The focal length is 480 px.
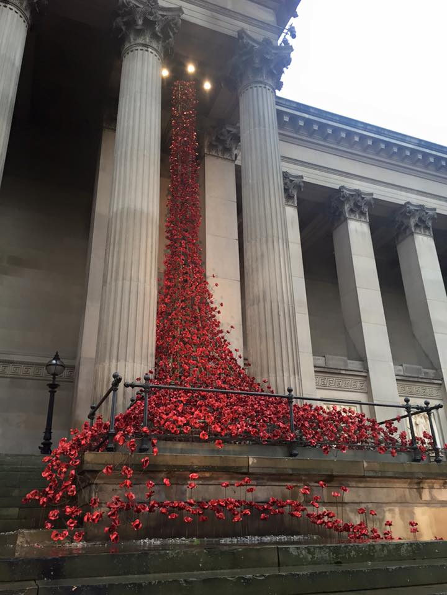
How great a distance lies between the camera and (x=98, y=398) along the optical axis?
33.0ft

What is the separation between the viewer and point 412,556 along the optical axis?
5941mm

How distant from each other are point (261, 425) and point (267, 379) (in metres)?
2.99

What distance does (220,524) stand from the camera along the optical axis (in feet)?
24.0

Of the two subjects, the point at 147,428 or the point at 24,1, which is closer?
the point at 147,428

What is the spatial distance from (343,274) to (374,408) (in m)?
6.26

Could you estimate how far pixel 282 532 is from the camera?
7578mm

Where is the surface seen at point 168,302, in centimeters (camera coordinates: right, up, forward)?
(-157, -15, 1383)

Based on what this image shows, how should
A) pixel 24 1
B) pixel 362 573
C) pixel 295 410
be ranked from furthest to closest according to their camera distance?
pixel 24 1 > pixel 295 410 > pixel 362 573

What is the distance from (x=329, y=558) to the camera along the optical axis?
5.47 meters

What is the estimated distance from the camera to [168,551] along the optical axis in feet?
16.4

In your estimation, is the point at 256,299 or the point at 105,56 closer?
the point at 256,299

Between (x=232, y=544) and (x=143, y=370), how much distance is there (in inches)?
190

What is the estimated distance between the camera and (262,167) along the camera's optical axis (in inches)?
593

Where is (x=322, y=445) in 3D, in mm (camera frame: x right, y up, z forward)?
(1909, -2854, 9328)

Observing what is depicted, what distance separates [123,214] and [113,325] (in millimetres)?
2963

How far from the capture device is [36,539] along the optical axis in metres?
5.91

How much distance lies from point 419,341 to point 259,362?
12.6 metres

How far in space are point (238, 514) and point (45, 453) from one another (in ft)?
23.0

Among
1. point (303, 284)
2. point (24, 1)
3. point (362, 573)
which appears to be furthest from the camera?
point (303, 284)

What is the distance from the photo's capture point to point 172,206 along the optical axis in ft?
53.1

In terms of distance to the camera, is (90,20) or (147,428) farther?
(90,20)

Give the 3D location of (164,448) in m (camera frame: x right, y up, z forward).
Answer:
(-0.98, -2.49, 7.96)
